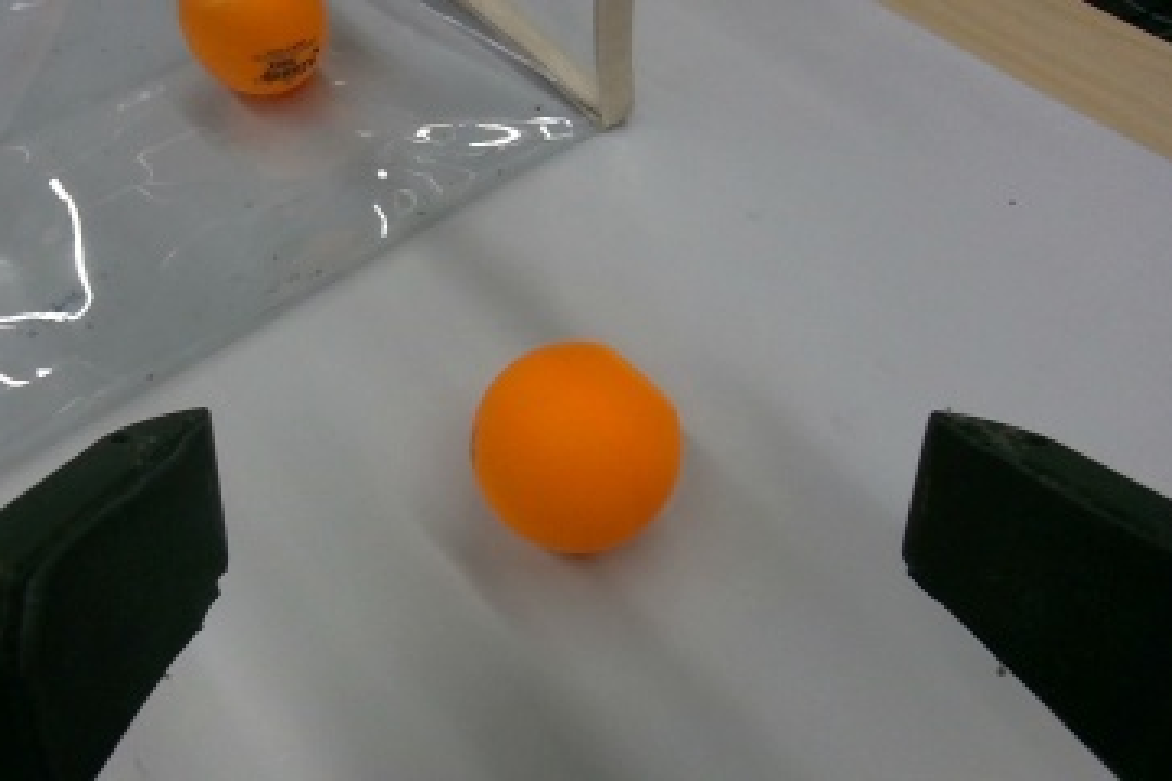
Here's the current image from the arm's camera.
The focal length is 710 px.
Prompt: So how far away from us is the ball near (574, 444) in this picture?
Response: 12 cm.

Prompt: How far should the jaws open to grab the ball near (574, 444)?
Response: 4 cm.

